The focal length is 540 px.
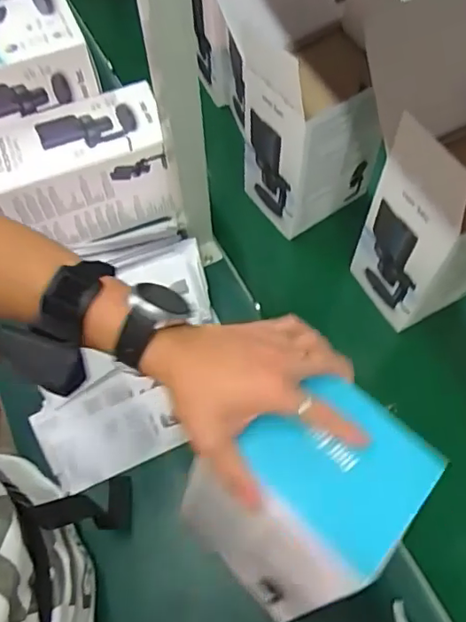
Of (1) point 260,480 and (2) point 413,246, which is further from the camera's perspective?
(2) point 413,246

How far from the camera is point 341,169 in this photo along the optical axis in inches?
27.04

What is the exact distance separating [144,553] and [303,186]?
487 mm

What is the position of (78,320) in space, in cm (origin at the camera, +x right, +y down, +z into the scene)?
(-10.8, 0.7, 37.6)

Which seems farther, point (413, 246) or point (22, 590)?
point (413, 246)

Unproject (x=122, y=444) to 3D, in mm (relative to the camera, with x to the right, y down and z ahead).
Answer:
(-132, 159, 648)

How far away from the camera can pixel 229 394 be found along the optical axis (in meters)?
0.372

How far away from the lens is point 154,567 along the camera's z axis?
0.625m

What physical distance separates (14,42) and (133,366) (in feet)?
1.596

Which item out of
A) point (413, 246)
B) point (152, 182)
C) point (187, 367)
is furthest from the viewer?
point (152, 182)

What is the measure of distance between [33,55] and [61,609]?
1.959ft

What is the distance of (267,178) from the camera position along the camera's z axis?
2.445ft

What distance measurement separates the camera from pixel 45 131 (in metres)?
0.686

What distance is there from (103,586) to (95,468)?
0.432 feet

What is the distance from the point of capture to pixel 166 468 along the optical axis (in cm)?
65.1

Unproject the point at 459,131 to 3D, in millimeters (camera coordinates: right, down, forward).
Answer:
(248, -197, 580)

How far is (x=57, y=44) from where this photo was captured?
2.152 feet

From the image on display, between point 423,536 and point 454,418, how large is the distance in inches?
6.86

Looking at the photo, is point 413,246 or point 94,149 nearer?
point 413,246

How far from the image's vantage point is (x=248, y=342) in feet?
1.321

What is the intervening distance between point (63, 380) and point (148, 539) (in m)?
0.345

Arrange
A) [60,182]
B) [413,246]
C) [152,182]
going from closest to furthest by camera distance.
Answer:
1. [413,246]
2. [60,182]
3. [152,182]

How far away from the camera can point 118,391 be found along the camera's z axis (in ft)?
2.137
